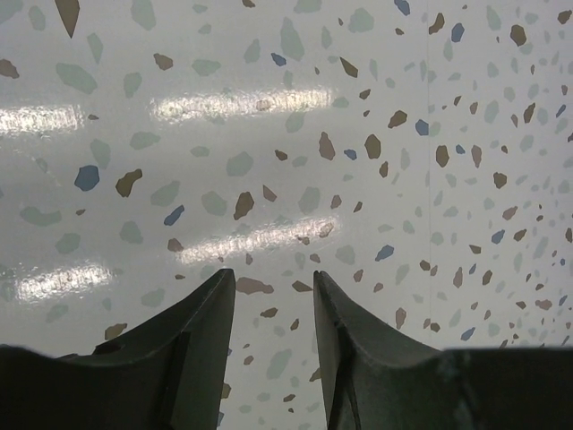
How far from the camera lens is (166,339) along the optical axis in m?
0.076

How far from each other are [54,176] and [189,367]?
172 mm

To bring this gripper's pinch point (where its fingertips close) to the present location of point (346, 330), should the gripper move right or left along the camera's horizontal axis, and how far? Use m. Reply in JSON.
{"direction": "right", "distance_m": 0.021}

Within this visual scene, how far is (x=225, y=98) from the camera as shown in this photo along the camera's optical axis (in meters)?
0.223

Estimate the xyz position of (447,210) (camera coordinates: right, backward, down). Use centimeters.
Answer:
(13.9, -31.1, -0.6)

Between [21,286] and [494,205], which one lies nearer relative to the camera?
[21,286]

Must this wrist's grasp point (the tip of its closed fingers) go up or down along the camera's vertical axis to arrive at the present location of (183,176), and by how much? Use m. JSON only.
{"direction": "up", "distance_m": 0.051}

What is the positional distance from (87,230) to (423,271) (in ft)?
0.877

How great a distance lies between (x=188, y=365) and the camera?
7.7 cm

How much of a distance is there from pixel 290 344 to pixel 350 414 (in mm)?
220

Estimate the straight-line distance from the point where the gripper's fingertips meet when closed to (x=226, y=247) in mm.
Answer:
100

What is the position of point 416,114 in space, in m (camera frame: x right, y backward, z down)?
(0.100, -0.280, -0.084)

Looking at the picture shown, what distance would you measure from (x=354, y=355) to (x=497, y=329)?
38.0cm

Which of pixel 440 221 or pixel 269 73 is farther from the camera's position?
pixel 440 221

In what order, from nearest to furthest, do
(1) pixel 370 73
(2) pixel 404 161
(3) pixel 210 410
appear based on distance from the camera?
(3) pixel 210 410 < (1) pixel 370 73 < (2) pixel 404 161

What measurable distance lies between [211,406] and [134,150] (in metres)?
0.161

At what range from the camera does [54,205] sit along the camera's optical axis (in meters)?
0.199

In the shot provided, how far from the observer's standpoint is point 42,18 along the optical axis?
18.2 centimetres

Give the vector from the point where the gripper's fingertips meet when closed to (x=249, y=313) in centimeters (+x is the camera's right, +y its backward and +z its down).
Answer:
(-2.3, -10.9, 4.6)

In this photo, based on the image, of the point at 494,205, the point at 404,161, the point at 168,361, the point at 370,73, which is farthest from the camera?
the point at 494,205

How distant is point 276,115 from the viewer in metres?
0.237

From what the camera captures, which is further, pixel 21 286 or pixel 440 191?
pixel 440 191

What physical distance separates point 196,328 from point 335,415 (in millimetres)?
39

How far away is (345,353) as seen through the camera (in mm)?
69

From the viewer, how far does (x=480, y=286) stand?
0.346 metres

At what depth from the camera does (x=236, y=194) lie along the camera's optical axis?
23.7 cm

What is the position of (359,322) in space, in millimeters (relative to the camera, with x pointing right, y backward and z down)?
(17, -89, 27)
